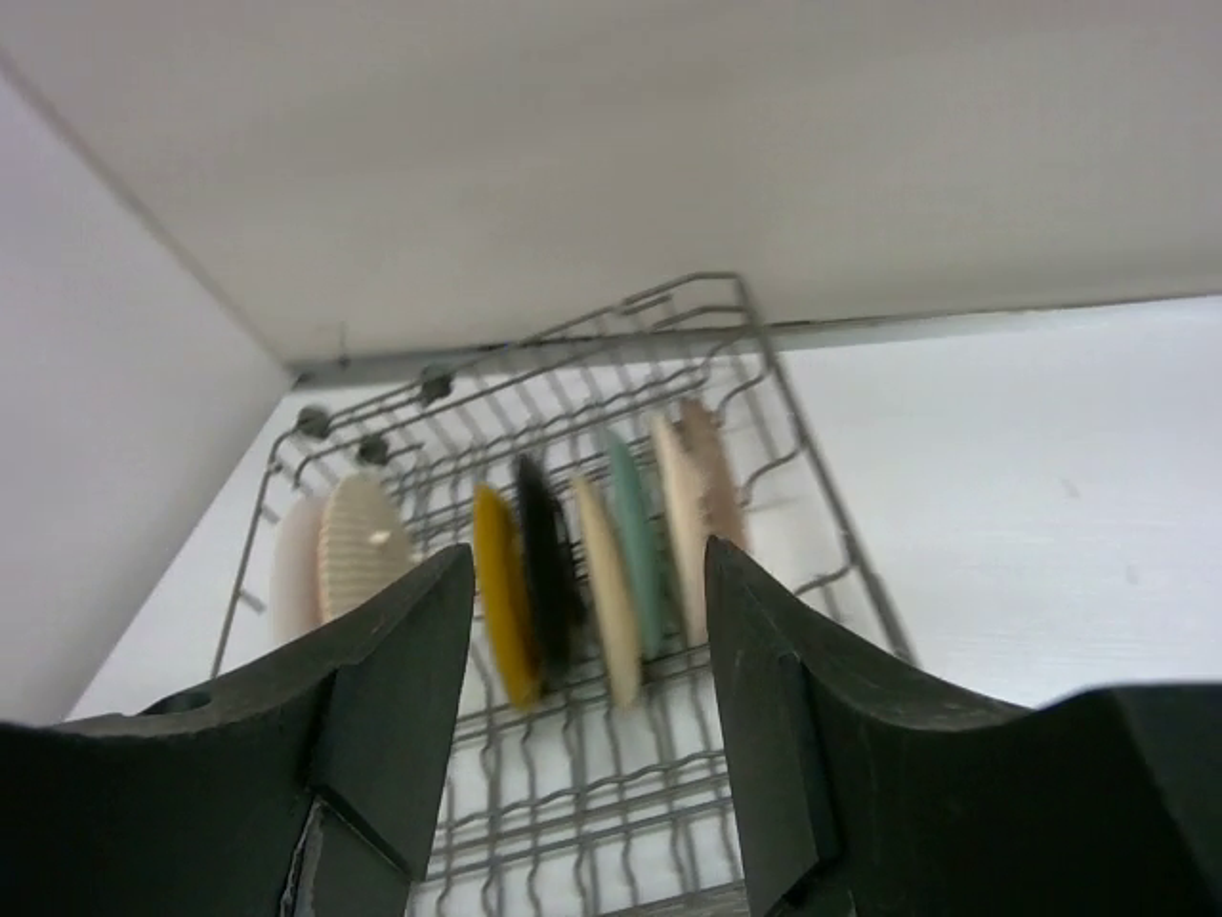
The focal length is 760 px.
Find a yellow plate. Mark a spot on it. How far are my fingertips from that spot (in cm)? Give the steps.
Where the fingertips would meet: pixel (587, 561), depth ≈ 14.9 cm
Yellow plate: pixel (499, 553), depth ≈ 42.2 cm
Ahead = object depth - fingertip depth = 42.2 - 14.9 = 27.3 cm
Right of the fingertips ≈ -5.9 cm
Down from the fingertips ≈ 3.0 cm
Total distance = √(ahead² + right² + down²) = √(27.3² + (-5.9)² + 3.0²) = 28.1 cm
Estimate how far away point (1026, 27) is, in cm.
45.3
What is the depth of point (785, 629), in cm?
9.7
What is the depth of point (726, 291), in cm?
66.2
